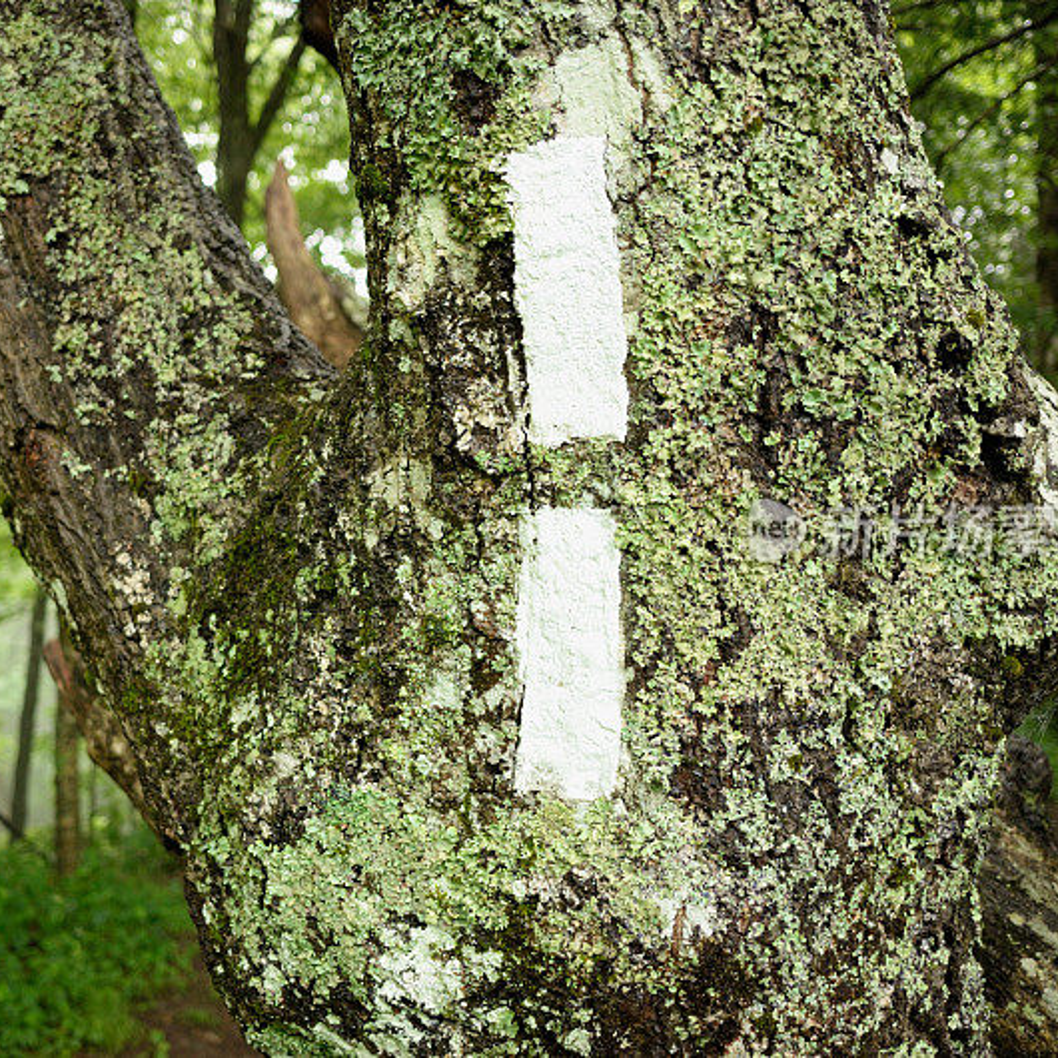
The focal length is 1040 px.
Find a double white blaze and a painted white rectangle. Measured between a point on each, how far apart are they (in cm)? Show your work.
Double white blaze: at (555, 418), depth: about 52.9 cm
Painted white rectangle: at (567, 292), depth: about 52.9 cm
Offset across the image: about 6.4 cm
Depth offset = 52.9 - 52.9 = 0.0 cm
Straight-line distance = sqrt(offset across the image^2 + depth offset^2) = sqrt(6.4^2 + 0.0^2) = 6.4 cm
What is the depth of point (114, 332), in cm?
63.6
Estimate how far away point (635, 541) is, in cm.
52.4
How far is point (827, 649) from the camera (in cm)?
52.6
